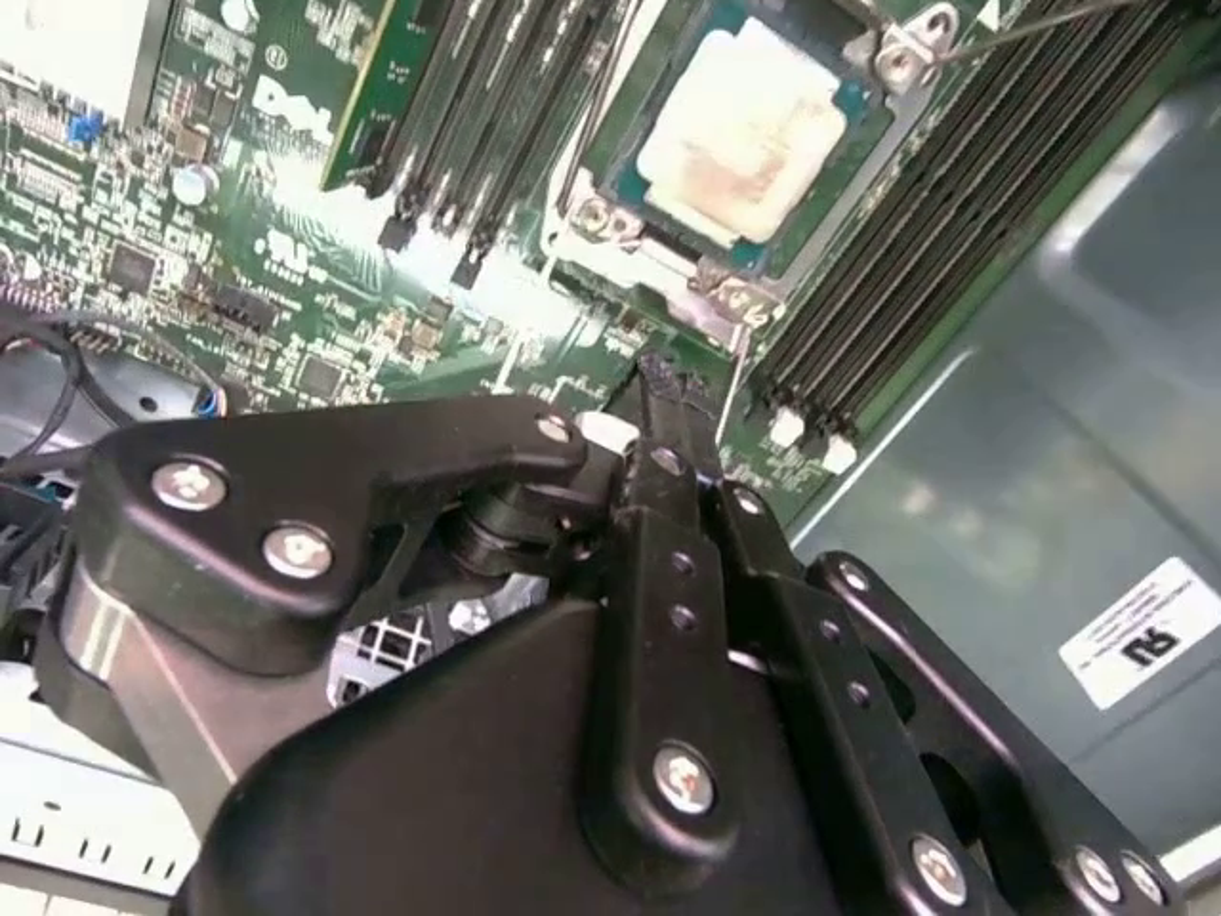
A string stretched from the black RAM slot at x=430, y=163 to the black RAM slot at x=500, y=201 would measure 2.0 centimetres.
